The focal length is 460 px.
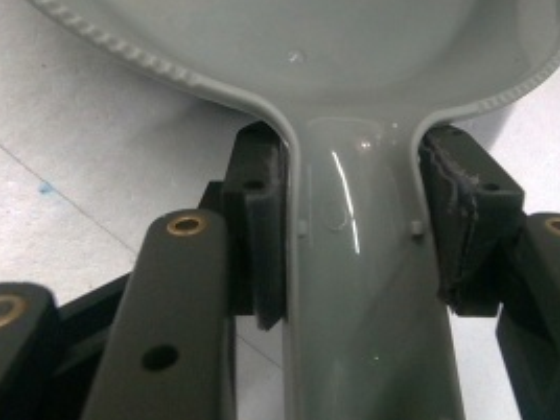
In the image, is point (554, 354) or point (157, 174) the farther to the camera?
point (157, 174)

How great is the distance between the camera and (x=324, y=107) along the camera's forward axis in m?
0.109

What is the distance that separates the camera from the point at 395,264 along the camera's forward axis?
3.43 inches

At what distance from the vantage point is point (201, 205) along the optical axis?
92 mm

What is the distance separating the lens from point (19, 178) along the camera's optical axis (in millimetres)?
112

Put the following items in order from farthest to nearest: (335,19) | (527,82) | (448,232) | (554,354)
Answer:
(335,19) → (527,82) → (448,232) → (554,354)

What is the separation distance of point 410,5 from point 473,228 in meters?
0.090

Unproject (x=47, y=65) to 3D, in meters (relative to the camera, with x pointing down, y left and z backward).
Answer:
(-0.037, 0.059, -0.119)

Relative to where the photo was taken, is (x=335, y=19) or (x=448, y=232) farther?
(x=335, y=19)

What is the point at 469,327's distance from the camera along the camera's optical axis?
12.9 cm

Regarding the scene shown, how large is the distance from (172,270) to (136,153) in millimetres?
59

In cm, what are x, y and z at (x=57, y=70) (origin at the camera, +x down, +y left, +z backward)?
(-3.6, 5.6, -11.9)

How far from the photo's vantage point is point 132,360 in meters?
0.054

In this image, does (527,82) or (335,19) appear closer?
(527,82)

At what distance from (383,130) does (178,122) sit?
0.055 m

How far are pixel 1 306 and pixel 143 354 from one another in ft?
0.074

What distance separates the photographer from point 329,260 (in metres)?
0.087

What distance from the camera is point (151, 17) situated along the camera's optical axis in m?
0.113

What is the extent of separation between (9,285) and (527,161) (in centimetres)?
14.5

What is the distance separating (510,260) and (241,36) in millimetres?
86

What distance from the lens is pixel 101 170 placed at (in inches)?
4.57

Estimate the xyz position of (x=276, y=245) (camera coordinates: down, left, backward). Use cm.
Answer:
(0.6, 0.0, -8.3)

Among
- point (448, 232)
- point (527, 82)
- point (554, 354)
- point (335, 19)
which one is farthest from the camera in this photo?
point (335, 19)
